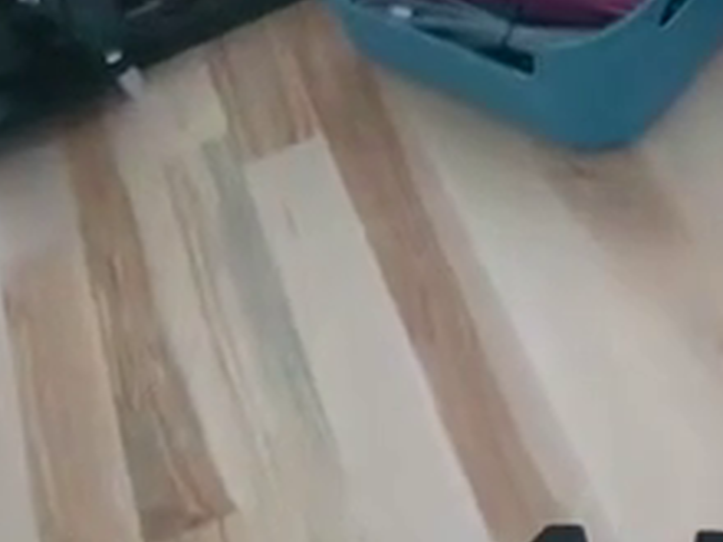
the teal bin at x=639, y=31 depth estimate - 0.430m
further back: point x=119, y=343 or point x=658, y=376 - Point x=119, y=343
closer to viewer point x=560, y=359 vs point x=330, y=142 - Point x=560, y=359
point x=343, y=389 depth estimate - 0.458m
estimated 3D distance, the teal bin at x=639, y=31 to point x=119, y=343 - 0.270m
